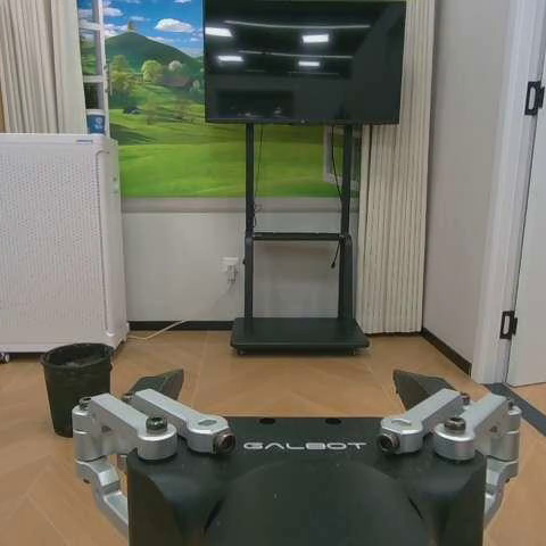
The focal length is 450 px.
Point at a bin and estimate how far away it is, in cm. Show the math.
Pixel: (76, 386)
Edge pixels: (48, 394), (109, 384)
Span in pixels = sqrt((109 - 48)^2 + (394 - 384)^2) = 62 px
Physical span: about 19.3 cm
Distance from the camera = focal length * physical span / span in pixels = 450 * 19.3 / 62 = 140.1 cm
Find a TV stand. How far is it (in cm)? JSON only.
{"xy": [297, 334], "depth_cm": 229.2}
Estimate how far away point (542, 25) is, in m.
1.656
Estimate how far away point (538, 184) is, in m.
1.759
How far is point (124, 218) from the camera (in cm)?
245.9
